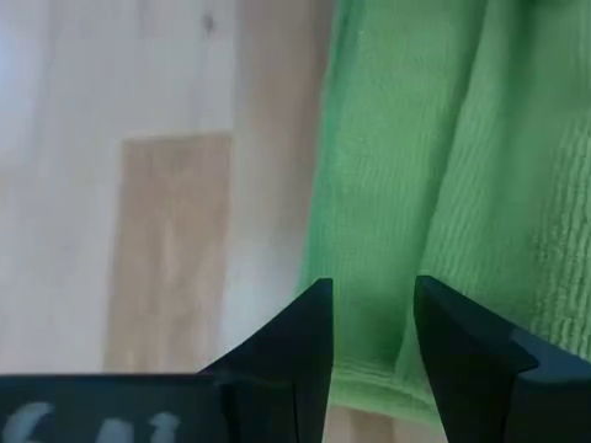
gripper has to go right for the green towel at (483, 177)?
A. Yes B. No
=> A. Yes
Which vertical adjustment, up or down in the camera picture, aims the jaws straight at the green towel at (483, 177)?
A. up B. down
=> A. up
